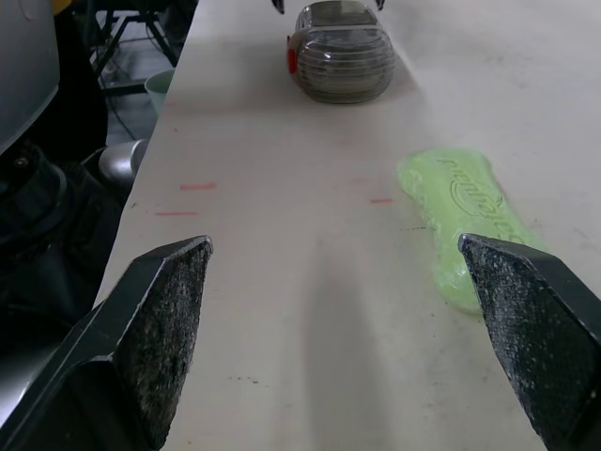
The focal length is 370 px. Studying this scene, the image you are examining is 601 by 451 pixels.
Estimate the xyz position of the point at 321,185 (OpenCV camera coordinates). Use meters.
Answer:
(0.011, -0.021, 0.198)

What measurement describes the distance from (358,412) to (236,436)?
0.040 m

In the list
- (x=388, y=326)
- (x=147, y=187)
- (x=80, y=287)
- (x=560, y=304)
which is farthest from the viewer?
(x=80, y=287)

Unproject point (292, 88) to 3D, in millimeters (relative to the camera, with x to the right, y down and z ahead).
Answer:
(-6, -102, 275)

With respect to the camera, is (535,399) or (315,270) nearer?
(535,399)

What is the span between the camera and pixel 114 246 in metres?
0.174

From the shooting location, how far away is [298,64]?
0.816 ft

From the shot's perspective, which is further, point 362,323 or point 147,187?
point 147,187

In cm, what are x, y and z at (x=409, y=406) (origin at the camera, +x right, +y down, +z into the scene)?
(3.6, 6.1, 12.1)

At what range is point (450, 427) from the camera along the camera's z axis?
0.115m

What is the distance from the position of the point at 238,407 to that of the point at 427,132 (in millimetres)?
194

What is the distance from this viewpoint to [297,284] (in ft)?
0.509

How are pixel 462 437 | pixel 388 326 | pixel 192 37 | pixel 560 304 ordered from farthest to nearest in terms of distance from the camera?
pixel 192 37, pixel 388 326, pixel 462 437, pixel 560 304

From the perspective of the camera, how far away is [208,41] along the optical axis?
343mm

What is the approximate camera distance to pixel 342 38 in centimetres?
23.5

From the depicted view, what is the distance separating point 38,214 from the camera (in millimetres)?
244

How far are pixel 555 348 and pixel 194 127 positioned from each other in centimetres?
22.9

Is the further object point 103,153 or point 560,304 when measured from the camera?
point 103,153

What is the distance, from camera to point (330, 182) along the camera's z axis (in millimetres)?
199

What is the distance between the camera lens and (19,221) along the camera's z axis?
0.770 ft

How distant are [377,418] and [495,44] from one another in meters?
0.356

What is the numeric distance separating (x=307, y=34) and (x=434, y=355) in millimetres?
210

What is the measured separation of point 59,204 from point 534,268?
0.939 feet
